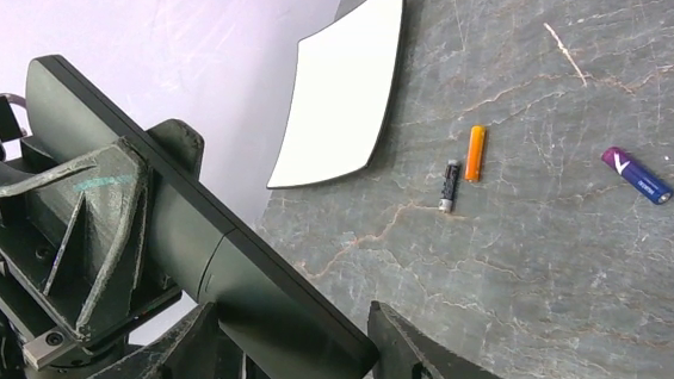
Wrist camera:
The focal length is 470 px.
You're trying to reach the orange battery seen at 480,131. Move left or right? right
depth from camera for the orange battery seen at 480,131
Answer in centimetres. 35.7cm
How much left-right adjustment before the fingers are lined up with the blue battery seen at 617,157, in centimetres? right by 18.6cm
What is the depth gap between the gripper fingertips and the blue battery seen at 617,157, along the approach direction only, in centimetres? 12.8cm
